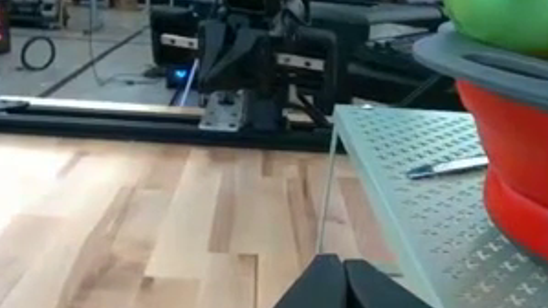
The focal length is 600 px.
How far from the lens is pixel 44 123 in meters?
0.527

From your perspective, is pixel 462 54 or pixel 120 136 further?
pixel 120 136

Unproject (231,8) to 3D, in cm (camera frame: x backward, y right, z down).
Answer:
(-52.9, -3.7, -12.8)

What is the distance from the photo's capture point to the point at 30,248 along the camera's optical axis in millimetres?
364

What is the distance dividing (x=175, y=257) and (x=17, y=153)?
7.50 inches

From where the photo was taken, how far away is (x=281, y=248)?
38.0 cm

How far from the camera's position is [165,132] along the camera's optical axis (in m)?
0.529

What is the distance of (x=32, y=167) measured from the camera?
45.4cm

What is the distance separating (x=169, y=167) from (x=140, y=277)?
0.137 metres

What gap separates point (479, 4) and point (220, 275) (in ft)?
0.716

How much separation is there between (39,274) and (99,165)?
136 mm

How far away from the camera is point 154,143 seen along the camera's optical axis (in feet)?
1.661

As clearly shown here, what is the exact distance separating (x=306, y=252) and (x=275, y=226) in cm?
3.4

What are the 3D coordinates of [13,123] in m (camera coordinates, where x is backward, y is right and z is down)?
(-0.527, -0.229, -0.026)

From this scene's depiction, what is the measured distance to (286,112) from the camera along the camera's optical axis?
0.584m

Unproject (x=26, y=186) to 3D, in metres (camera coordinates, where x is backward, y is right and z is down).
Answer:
(-0.431, -0.179, 0.023)

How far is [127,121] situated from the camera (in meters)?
0.541

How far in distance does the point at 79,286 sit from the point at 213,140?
0.727 feet

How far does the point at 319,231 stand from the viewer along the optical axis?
1.293 ft
